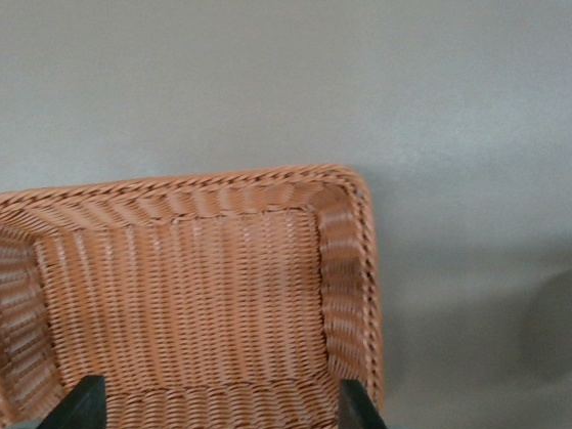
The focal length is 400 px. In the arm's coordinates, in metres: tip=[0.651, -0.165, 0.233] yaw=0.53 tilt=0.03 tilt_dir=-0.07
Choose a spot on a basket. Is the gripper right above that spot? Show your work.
Basket: pixel (218, 294)
Spot straight below the gripper: (231, 288)
Error right in the picture ≈ -0.013 m
Error up in the picture ≈ -0.005 m
Picture right, in the arm's axes = (cos(yaw), sin(yaw)) = (cos(0.53), sin(0.53)) = (0.863, 0.506)
Picture up, in the arm's axes = (-sin(yaw), cos(yaw)) = (-0.506, 0.863)
Move = error right * picture right + error up * picture up = -0.013 * (0.863, 0.506) + (-0.005) * (-0.506, 0.863) = (-0.009, -0.011) m
Goal = tip + move = (0.651, -0.165) + (-0.009, -0.011) = (0.642, -0.176) m
Length of the move = sqrt((-0.009)^2 + (-0.011)^2) = 0.014 m
Lined up (within 0.02 m)? 0.014 < 0.02, so yes
